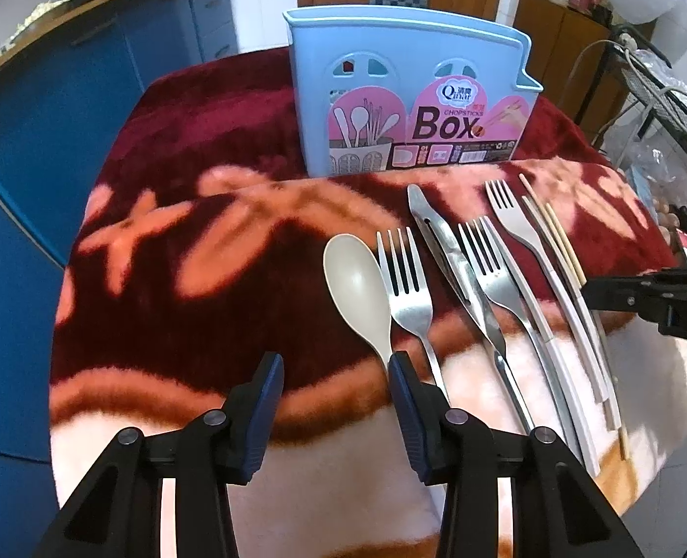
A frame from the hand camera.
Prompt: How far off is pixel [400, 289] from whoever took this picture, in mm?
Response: Approx. 155 mm.

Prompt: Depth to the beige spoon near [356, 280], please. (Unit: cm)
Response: Approx. 15.0 cm.

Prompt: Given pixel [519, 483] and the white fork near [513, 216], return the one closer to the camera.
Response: Pixel [519, 483].

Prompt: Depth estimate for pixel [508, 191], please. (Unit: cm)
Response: Approx. 19.6 cm.

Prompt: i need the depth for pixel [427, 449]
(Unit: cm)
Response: Approx. 6.5 cm.

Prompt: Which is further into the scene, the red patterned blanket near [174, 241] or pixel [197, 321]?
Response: The red patterned blanket near [174, 241].

